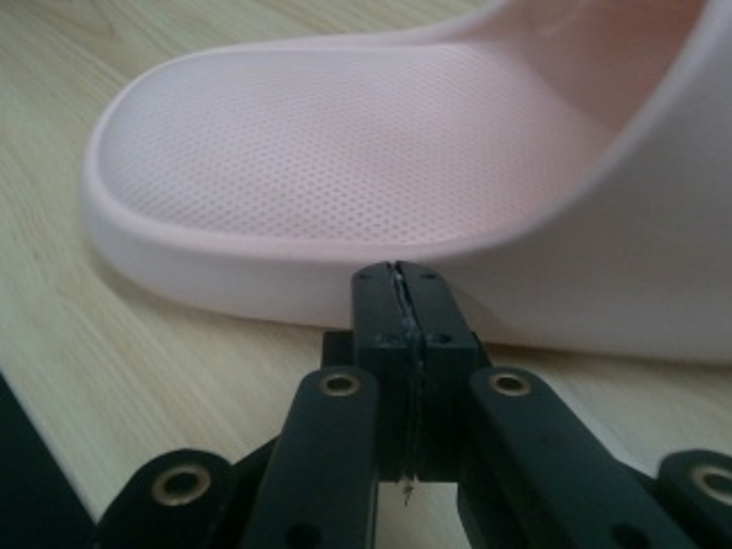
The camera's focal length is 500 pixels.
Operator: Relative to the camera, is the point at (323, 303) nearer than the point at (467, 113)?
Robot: yep
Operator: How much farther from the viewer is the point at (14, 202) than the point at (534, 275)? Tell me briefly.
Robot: Looks like 6.3 centimeters.
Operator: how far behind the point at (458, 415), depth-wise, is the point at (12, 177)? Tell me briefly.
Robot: The point at (12, 177) is 8.1 centimeters farther back.
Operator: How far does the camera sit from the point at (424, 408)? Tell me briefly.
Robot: 7.9 centimeters or so.
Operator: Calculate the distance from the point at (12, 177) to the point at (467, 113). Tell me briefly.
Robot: The distance is about 15.0 centimeters.
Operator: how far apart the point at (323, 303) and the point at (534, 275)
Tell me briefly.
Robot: ~4.4 centimeters
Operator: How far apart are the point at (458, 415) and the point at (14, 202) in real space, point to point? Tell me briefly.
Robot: Somewhere around 15.5 centimeters.
